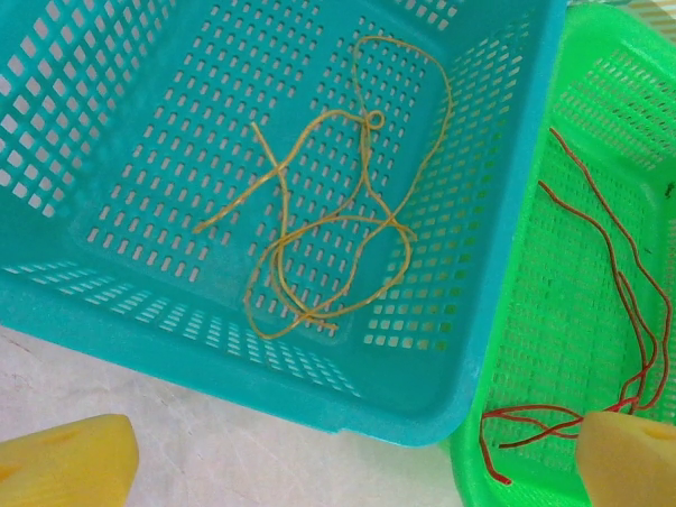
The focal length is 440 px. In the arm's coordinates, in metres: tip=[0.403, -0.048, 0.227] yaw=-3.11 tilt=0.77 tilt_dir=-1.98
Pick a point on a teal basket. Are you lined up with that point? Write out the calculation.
Teal basket: at (338, 404)
Spot straight below the gripper: (263, 404)
Error right in the picture ≈ 0.033 m
Error up in the picture ≈ -0.001 m
Picture right, in the arm's axes = (cos(yaw), sin(yaw)) = (cos(-3.11), sin(-3.11)) = (-1.000, -0.032)
Picture up, in the arm's axes = (-sin(yaw), cos(yaw)) = (0.032, -1.000)
Move = error right × picture right + error up × picture up = 0.033 × (-1.000, -0.032) + (-0.001) × (0.032, -1.000) = (-0.033, 0.000) m
Target = tip + move = (0.403, -0.048) + (-0.033, 0.000) = (0.370, -0.048) m
Length of the move = √((-0.033)² + 0.000²) = 0.033 m
Lined up (within 0.02 m)? 0.033 ≥ 0.02, so no
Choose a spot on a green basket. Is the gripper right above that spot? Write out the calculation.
Green basket: at (505, 369)
Spot straight below the gripper: (263, 404)
Error right in the picture ≈ 0.208 m
Error up in the picture ≈ 0.013 m
Picture right, in the arm's axes = (cos(yaw), sin(yaw)) = (cos(-3.11), sin(-3.11)) = (-1.000, -0.032)
Picture up, in the arm's axes = (-sin(yaw), cos(yaw)) = (0.032, -1.000)
Move = error right × picture right + error up × picture up = 0.208 × (-1.000, -0.032) + 0.013 × (0.032, -1.000) = (-0.208, -0.020) m
Target = tip + move = (0.403, -0.048) + (-0.208, -0.020) = (0.195, -0.068) m
Length of the move = √((-0.208)² + (-0.020)²) = 0.209 m
Lined up (within 0.02 m)? 0.209 ≥ 0.02, so no
